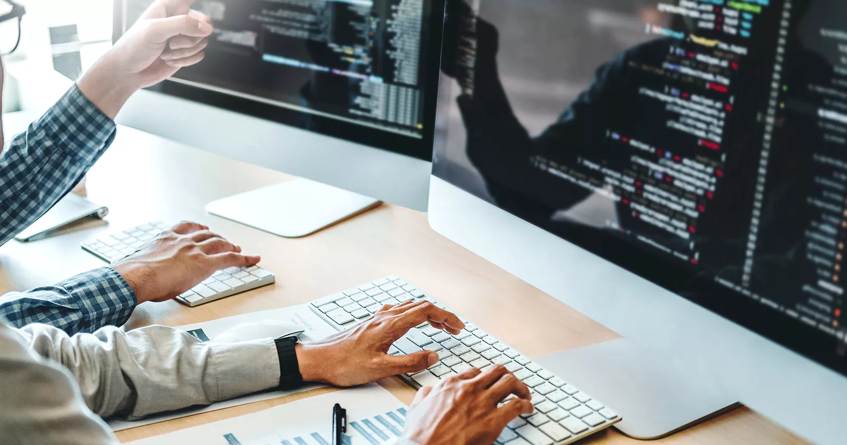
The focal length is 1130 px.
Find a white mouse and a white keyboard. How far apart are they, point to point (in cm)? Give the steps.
White mouse: at (259, 330), depth ≈ 113.0 cm
White keyboard: at (197, 292), depth ≈ 125.6 cm
Offset in the image plane ≈ 9.2 cm
Depth offset = 125.6 - 113.0 = 12.6 cm
Straight-line distance = √(offset in the image plane² + depth offset²) = √(9.2² + 12.6²) = 15.6 cm
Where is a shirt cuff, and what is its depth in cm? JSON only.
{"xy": [77, 126], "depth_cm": 139.3}
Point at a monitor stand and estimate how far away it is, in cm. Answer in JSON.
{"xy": [640, 388], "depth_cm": 108.6}
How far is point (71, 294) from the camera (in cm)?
118.1
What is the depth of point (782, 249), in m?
0.892
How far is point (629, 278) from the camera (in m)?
1.006
